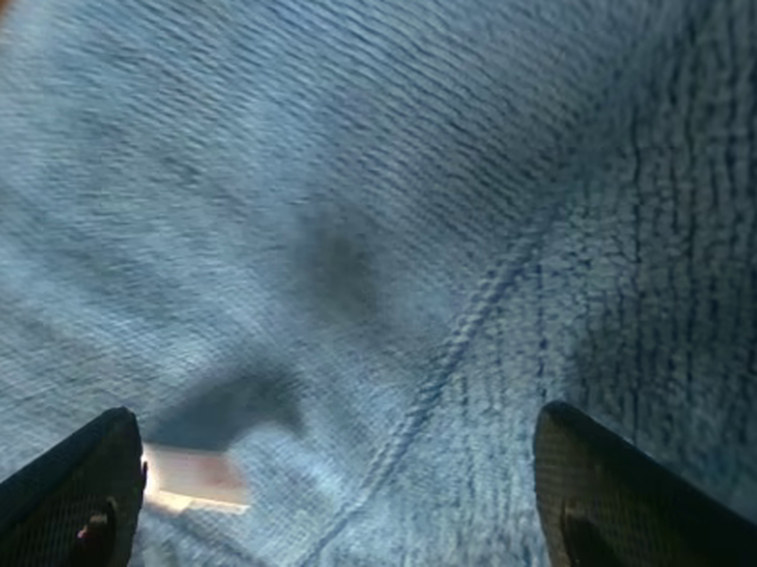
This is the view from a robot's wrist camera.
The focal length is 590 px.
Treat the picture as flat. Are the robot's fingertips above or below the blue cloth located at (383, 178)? below
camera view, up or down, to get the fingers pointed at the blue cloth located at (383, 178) up
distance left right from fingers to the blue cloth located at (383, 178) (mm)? right: 11
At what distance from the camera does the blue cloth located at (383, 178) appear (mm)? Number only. 114
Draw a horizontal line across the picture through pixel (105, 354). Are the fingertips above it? no
